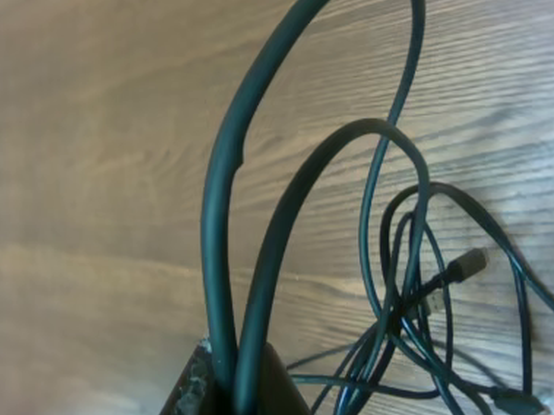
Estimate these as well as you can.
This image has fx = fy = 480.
**Question:** What's the camera depth reading for the spot at (509,89)?
**Answer:** 31.4 centimetres

**Question:** How far does the spot at (198,116) lie from the point of view of this shot?
**Answer:** 47.6 centimetres

**Question:** which is deeper the spot at (366,180) or the spot at (8,171)
**Answer:** the spot at (8,171)

**Question:** Which one is deeper in the image, the spot at (252,142) or the spot at (411,227)?
**Answer:** the spot at (252,142)

**Question:** Can you tell how far the spot at (363,149) is from the camera?
**Answer:** 37.4 centimetres

